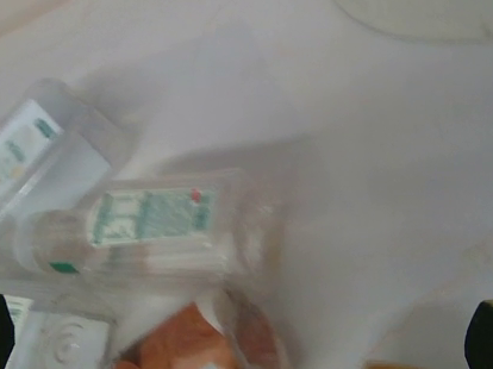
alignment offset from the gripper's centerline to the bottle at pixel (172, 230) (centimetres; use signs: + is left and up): [3.2, -6.5]
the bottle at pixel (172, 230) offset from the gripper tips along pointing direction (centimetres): 11.9
